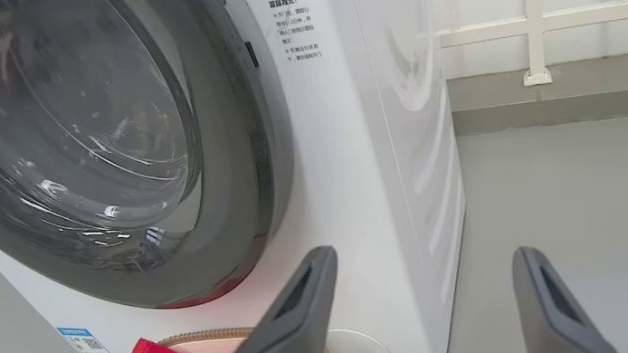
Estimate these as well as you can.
What depth does the camera see pixel column 559, row 329 at?
2.9 inches

Depth estimate for pixel column 484, row 157, please.
43.5 inches

How far does pixel column 546, row 214 lie from the point of view of this shot?
32.8 inches

What's the depth of pixel column 231, row 25 in this frame?
14.1 inches

Quick one: depth of pixel column 396, row 325?
20.7 inches

Distance from camera to pixel column 517, row 343 minus distance to pixel column 146, row 24: what is it?
8.6 inches

